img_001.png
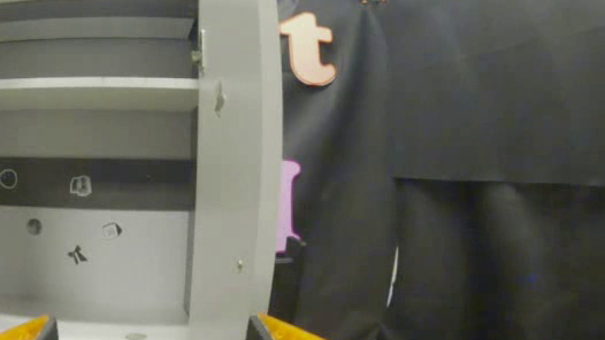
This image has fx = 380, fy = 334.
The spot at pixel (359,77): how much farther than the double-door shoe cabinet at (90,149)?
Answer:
0.638 metres
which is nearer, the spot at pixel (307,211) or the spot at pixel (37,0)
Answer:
the spot at pixel (37,0)
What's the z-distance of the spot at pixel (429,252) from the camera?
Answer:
1.170 metres
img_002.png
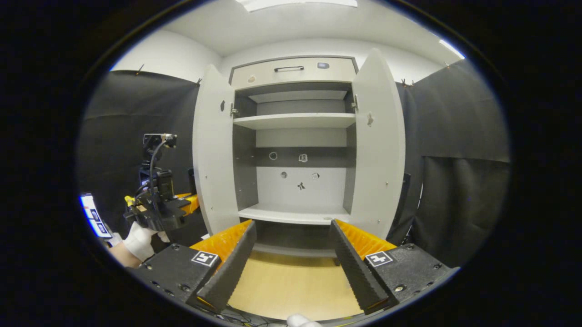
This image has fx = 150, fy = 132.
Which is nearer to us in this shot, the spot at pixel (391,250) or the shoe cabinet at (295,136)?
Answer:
the spot at pixel (391,250)
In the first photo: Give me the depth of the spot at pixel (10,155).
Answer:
0.538 metres
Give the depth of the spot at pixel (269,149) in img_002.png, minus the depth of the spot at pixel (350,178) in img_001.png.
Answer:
-0.436 metres
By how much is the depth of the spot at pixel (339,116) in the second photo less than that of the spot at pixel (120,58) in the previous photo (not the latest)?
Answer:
0.231 metres
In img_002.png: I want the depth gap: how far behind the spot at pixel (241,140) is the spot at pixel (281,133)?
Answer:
0.146 metres
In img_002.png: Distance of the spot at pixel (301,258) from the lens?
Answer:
0.658 metres
